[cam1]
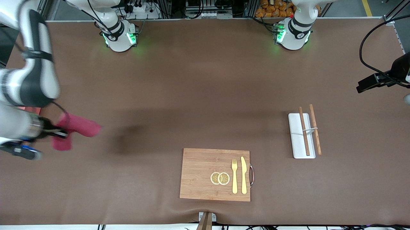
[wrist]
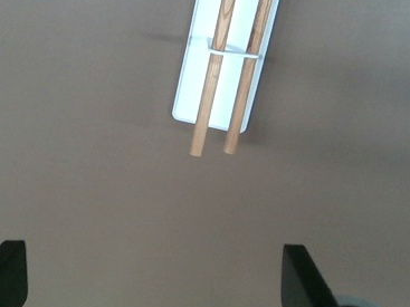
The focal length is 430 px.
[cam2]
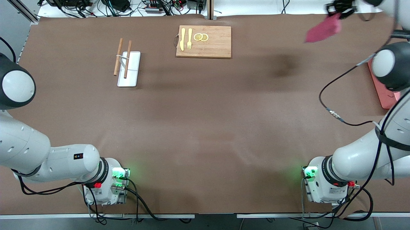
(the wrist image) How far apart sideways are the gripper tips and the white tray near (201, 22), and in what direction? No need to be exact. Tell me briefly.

Approximately 35 mm to the right.

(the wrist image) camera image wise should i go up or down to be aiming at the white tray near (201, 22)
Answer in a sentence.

Head up to aim at the white tray near (201, 22).

